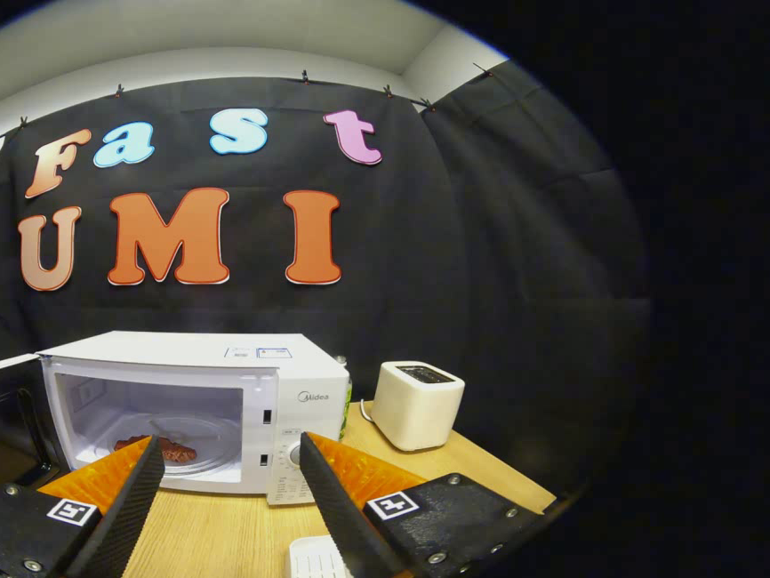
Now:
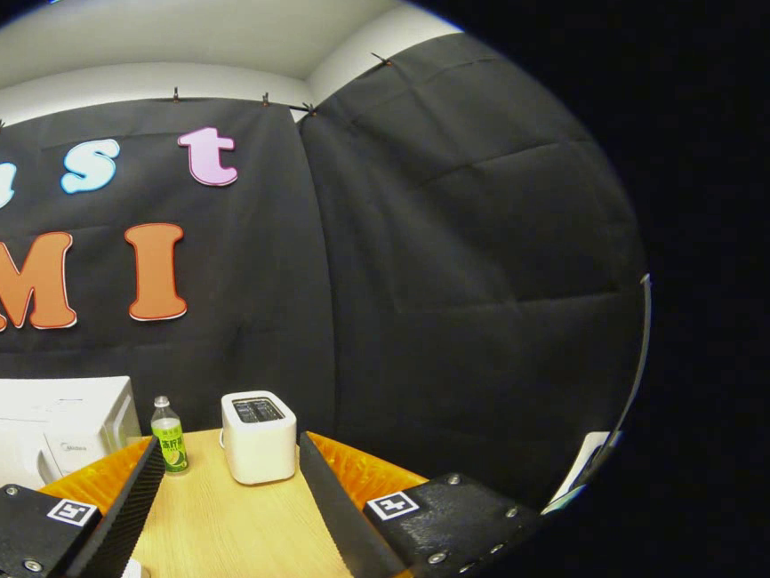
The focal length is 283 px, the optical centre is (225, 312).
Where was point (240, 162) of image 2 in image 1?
[381, 145]
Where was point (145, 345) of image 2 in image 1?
[297, 309]
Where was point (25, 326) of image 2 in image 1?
[167, 280]
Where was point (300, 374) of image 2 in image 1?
[437, 350]
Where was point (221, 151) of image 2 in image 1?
[364, 133]
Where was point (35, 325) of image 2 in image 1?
[179, 279]
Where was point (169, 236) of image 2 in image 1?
[326, 205]
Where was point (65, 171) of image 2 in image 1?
[212, 132]
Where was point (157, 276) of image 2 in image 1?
[315, 241]
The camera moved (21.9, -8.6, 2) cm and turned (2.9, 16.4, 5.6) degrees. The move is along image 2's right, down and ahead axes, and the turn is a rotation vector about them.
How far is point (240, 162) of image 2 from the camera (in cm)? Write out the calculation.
In image 1: (381, 145)
Lens distortion: too large to triangulate
Estimated depth ≈ 92.1 cm
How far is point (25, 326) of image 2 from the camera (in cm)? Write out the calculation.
In image 1: (167, 280)
Lens distortion: too large to triangulate
Estimated depth ≈ 72.2 cm
